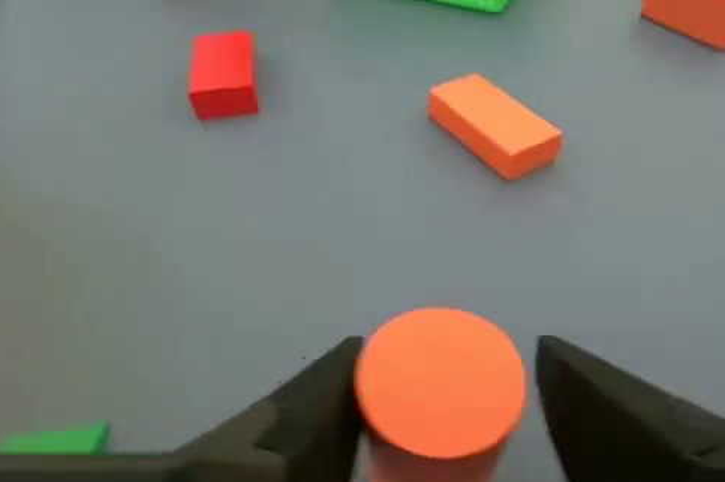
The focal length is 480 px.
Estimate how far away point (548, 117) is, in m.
0.239
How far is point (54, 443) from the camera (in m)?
0.128
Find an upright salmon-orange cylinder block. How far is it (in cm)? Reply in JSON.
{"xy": [438, 403], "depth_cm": 7.8}
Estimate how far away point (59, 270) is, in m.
0.175
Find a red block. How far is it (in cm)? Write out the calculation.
Location: (223, 74)
Edges: (189, 77), (255, 73)
Size in the image = √((255 - 189)² + (77 - 73)²) = 66 px
Physical size ≈ 3.3 cm
Depth = focal length · physical size / size in the image = 480 · 3.3 / 66 = 24.0 cm
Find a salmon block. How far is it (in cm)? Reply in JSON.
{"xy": [496, 123], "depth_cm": 21.2}
